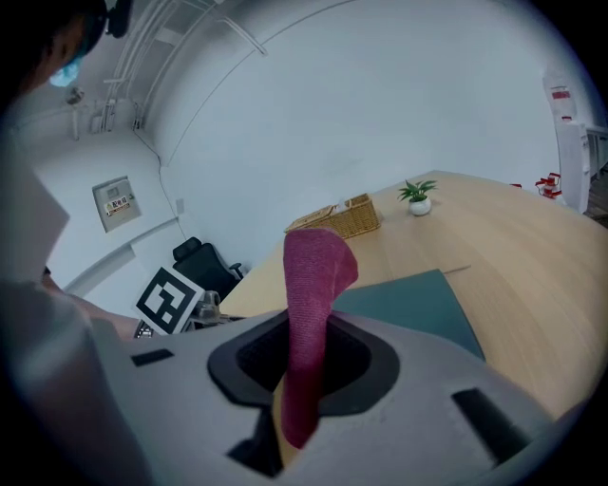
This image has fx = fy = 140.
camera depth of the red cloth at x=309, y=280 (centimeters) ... 9.4
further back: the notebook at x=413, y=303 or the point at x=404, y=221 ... point at x=404, y=221
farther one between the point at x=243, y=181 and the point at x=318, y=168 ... point at x=243, y=181
